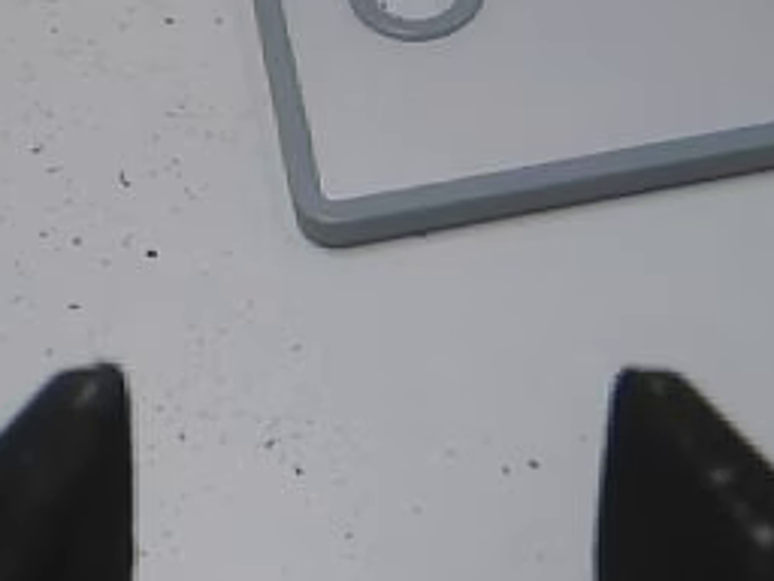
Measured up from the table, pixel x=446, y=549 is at 0 mm.
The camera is 336 mm above the table.
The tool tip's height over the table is 220 mm.
